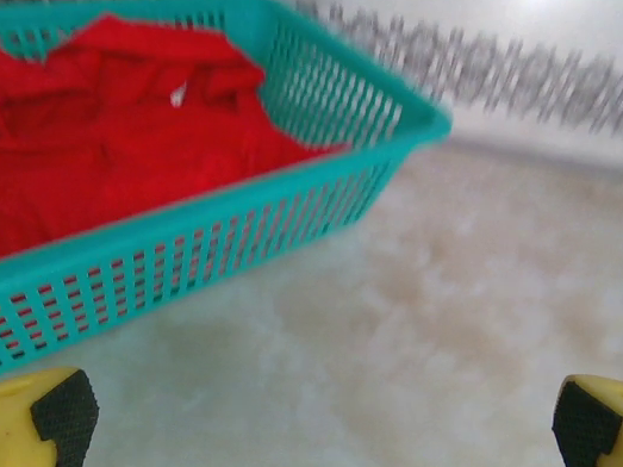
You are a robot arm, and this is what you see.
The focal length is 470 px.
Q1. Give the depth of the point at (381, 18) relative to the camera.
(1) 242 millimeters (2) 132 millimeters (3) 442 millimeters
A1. 3

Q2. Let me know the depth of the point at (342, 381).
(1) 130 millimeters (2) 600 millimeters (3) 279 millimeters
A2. 3

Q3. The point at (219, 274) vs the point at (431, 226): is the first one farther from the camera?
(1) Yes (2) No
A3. 2

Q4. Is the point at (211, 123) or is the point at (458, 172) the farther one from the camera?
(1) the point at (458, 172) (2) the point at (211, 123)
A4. 1

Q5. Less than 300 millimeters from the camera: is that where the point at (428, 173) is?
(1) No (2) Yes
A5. 1

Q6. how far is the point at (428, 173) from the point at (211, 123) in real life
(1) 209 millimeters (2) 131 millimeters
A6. 1

